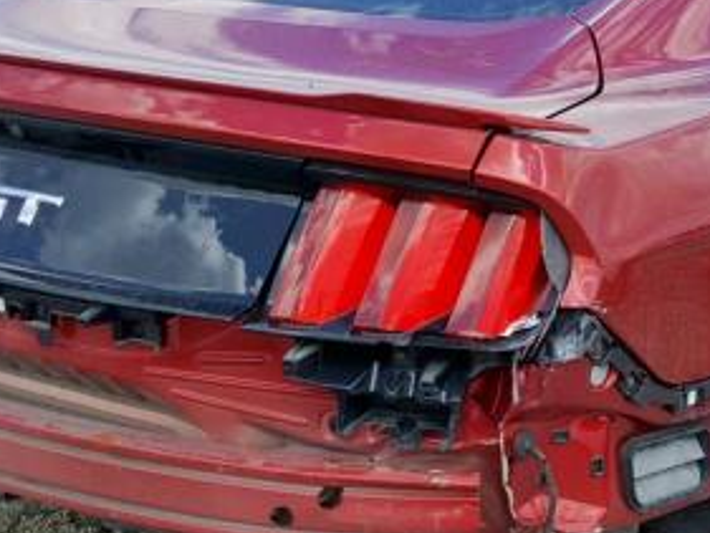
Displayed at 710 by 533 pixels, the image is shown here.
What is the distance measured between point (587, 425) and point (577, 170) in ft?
1.26

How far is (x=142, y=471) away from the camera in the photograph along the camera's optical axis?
237 cm

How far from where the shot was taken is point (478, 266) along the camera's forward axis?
219 centimetres

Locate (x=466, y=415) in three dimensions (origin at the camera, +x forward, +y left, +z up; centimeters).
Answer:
(227, -16, -21)

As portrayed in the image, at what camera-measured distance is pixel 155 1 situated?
2.99 meters

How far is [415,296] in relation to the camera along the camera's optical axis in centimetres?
218

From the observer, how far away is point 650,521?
8.57 feet

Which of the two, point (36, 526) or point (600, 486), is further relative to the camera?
point (36, 526)

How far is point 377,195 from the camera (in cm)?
225

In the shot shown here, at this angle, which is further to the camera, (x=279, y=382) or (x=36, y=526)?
(x=36, y=526)

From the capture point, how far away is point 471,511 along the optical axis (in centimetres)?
227

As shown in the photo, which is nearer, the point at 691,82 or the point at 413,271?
the point at 413,271

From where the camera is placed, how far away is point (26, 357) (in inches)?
101

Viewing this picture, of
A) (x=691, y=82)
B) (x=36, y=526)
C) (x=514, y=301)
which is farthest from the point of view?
(x=36, y=526)

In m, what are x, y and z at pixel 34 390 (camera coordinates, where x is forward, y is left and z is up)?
(2.55, 0.51, -0.19)

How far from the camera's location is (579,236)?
7.22 ft

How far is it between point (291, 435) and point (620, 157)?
628mm

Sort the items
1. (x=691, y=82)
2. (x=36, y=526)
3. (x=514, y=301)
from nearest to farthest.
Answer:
(x=514, y=301) < (x=691, y=82) < (x=36, y=526)

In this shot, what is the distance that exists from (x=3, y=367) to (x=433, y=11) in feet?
3.12

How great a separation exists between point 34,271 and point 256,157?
415 millimetres

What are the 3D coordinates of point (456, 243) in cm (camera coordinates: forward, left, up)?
(220, -14, 3)

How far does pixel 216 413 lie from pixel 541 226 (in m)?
0.58

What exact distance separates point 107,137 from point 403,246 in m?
0.53
